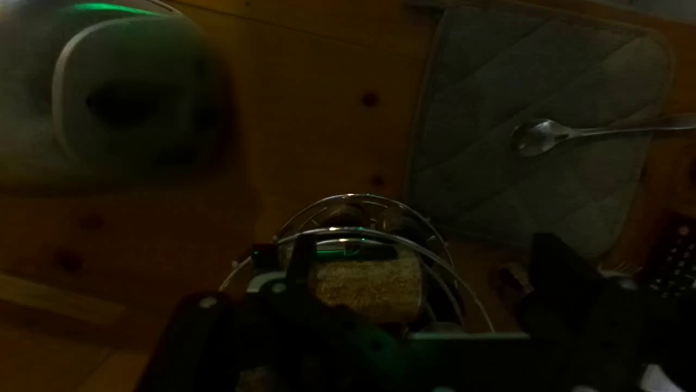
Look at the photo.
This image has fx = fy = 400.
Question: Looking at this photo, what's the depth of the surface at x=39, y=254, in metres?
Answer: around 0.42 m

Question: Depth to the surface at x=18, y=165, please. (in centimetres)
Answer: around 22 cm

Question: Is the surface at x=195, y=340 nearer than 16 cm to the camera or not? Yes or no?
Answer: yes

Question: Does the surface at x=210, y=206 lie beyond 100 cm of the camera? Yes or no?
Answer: no

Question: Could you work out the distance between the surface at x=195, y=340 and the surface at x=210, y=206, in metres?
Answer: around 0.33 m

